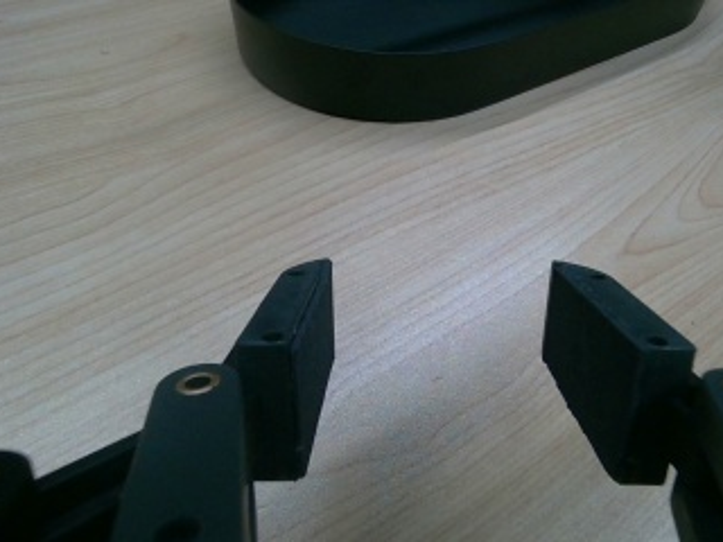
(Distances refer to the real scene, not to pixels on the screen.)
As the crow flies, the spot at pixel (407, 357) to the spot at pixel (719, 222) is 13 centimetres.
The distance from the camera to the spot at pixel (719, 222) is 17 centimetres.
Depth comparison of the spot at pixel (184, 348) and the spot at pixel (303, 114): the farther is the spot at pixel (303, 114).
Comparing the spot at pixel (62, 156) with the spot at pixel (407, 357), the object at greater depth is the spot at pixel (62, 156).
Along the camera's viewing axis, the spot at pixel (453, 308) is 15 centimetres out.
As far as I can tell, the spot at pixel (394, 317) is 15 centimetres from the camera.
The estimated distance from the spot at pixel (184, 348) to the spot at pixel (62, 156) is 11 centimetres.
